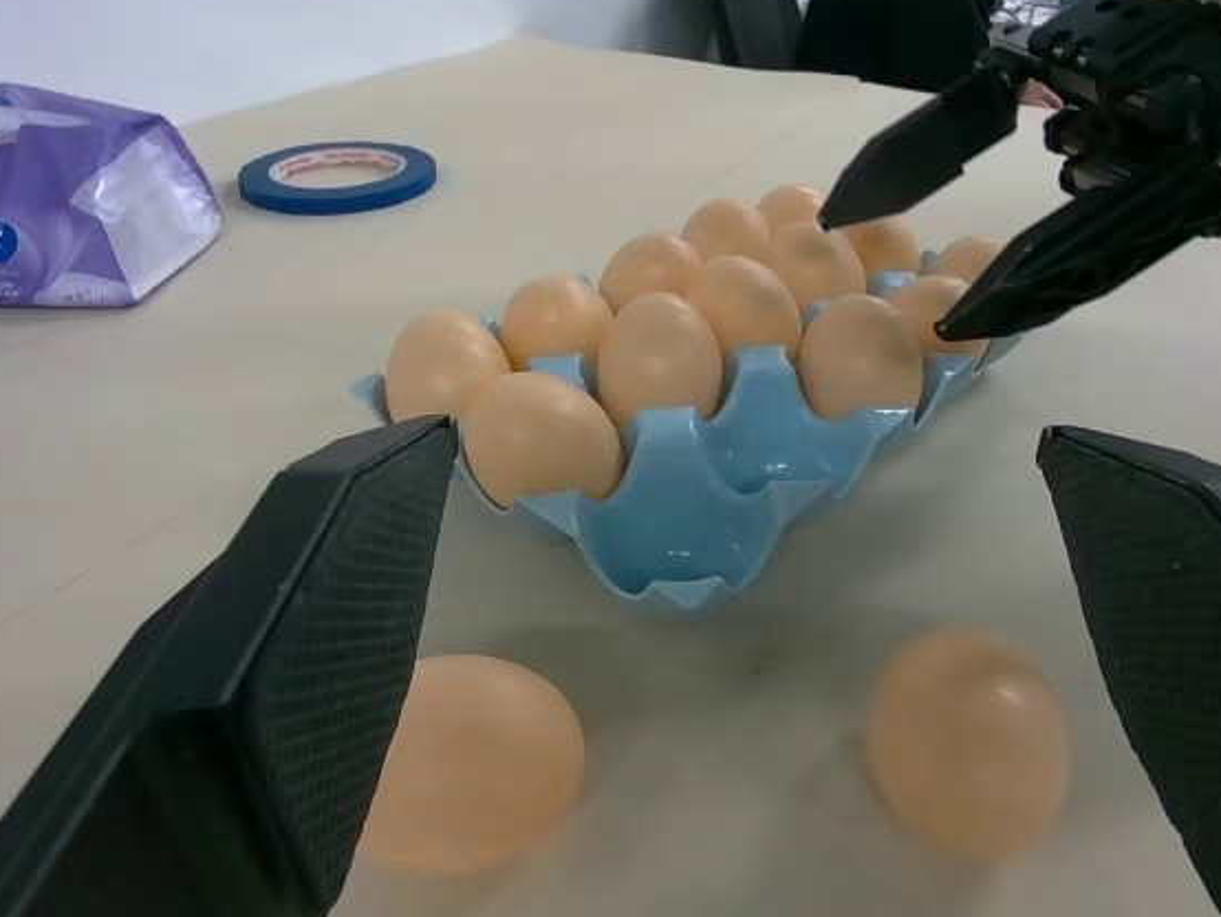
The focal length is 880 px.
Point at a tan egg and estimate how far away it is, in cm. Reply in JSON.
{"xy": [966, 724], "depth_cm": 16.1}
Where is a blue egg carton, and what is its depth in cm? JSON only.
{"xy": [712, 490], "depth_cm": 23.2}
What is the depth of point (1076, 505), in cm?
9.7
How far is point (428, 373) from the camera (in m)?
0.26
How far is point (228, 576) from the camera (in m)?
0.07
